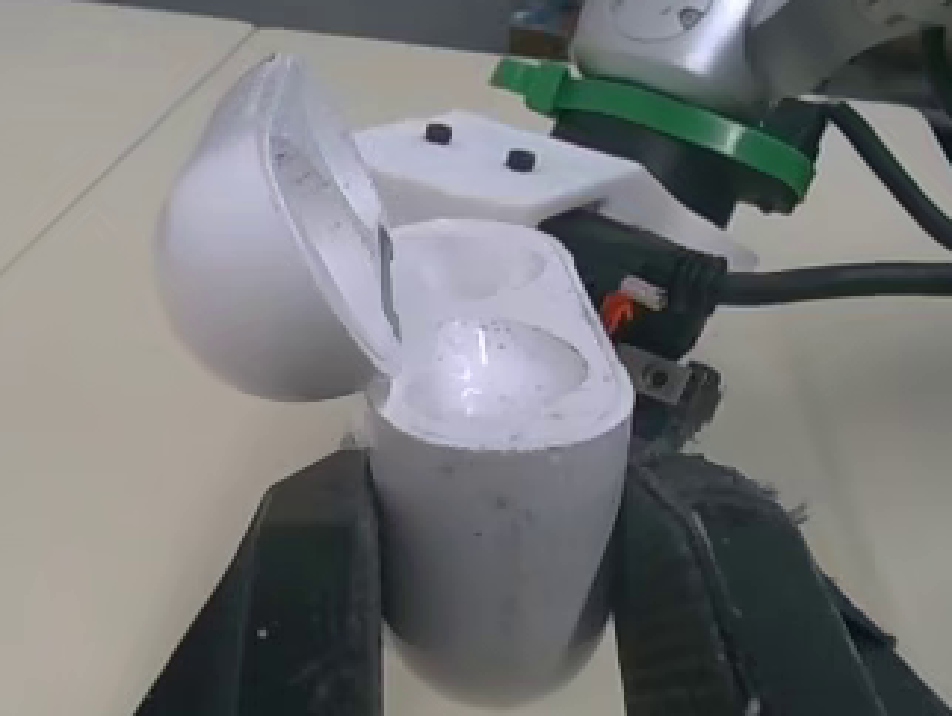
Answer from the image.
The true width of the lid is 0.02 metres.
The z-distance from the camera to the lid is 0.09 metres.
